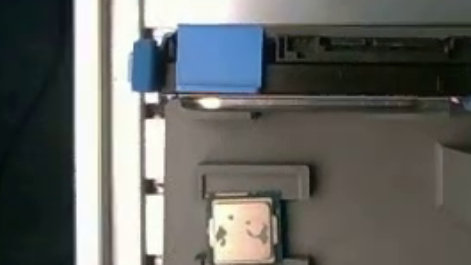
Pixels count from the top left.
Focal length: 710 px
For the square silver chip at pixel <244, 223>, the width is 3 cm.
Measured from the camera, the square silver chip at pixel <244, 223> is 35 cm away.
